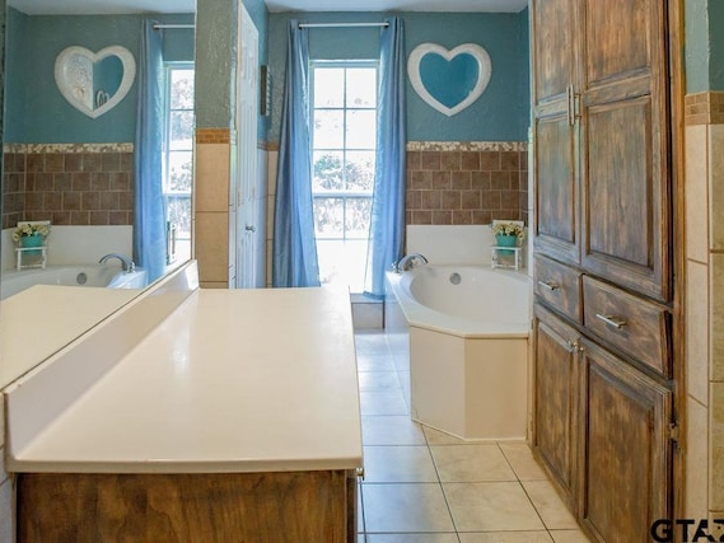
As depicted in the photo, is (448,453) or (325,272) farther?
(325,272)

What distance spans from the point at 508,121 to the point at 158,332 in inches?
154

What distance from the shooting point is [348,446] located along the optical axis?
0.90 metres

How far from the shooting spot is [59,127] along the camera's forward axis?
1228 millimetres

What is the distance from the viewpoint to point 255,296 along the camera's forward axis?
2.15 metres

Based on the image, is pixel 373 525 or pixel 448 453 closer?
pixel 373 525

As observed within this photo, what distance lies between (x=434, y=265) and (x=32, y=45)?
400cm

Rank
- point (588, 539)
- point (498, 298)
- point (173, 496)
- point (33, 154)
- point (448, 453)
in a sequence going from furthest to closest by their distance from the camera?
point (498, 298) → point (448, 453) → point (588, 539) → point (33, 154) → point (173, 496)

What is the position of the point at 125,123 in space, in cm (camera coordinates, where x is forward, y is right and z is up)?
(156, -59, 37)

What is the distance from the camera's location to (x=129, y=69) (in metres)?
1.58

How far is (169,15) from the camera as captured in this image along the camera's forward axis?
207 cm

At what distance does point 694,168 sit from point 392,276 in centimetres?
320

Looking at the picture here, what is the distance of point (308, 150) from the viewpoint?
488 centimetres

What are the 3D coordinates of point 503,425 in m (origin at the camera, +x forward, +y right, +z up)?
(2.87, 0.66, -0.72)

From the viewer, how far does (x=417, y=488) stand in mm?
2444

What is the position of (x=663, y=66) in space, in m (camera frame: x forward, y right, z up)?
(1.48, 0.73, 0.49)

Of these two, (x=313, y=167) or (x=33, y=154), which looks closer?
(x=33, y=154)

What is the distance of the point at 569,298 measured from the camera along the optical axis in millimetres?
2164

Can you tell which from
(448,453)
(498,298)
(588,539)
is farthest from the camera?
(498,298)

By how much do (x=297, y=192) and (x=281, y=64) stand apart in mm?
1023

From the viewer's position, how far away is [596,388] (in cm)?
192

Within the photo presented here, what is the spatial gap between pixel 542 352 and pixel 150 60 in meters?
1.80

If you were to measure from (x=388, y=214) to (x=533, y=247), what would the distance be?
2368 mm
